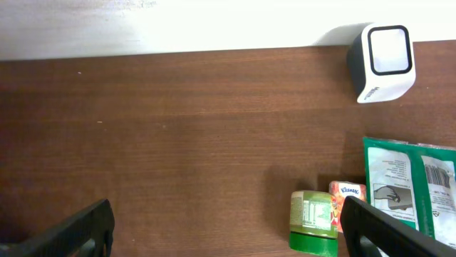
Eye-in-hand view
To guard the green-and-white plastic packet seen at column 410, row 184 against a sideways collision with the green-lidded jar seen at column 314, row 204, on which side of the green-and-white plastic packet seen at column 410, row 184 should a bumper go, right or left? left
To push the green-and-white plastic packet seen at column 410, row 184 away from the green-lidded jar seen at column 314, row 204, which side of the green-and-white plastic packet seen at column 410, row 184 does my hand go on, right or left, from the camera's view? left
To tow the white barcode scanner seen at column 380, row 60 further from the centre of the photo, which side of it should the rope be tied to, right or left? right
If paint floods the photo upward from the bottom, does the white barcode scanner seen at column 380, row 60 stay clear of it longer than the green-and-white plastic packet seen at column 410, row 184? yes
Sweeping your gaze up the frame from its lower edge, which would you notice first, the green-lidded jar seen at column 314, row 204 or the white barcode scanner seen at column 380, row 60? the green-lidded jar
